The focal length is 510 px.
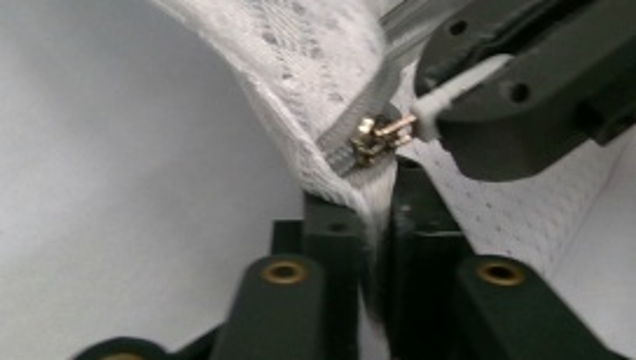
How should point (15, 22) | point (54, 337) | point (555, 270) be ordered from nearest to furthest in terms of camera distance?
point (54, 337)
point (15, 22)
point (555, 270)

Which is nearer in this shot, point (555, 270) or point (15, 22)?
point (15, 22)

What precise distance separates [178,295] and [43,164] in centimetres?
4.2

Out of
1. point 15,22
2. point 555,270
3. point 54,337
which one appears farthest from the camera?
point 555,270

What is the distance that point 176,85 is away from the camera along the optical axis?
5.17 inches

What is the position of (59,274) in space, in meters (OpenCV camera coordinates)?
(-0.054, 0.020, 0.104)

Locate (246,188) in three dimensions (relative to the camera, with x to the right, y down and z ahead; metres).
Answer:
(-0.018, 0.002, 0.128)

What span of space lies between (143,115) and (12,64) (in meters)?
0.03

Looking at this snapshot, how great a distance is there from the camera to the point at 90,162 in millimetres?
115

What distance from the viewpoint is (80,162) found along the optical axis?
0.12 meters

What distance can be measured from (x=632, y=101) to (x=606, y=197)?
127mm

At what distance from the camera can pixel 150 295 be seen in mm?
109

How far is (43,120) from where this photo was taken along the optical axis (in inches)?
4.50

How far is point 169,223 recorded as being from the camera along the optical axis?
0.385 feet

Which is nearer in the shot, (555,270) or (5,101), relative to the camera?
(5,101)

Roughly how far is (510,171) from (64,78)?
0.334ft

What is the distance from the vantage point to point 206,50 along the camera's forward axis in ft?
0.46

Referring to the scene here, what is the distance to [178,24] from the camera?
0.453 feet

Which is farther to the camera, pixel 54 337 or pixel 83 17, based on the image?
pixel 83 17

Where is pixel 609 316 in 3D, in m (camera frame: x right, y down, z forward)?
(0.093, 0.044, 0.163)

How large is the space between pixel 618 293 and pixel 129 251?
0.15 m

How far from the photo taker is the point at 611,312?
0.16 meters
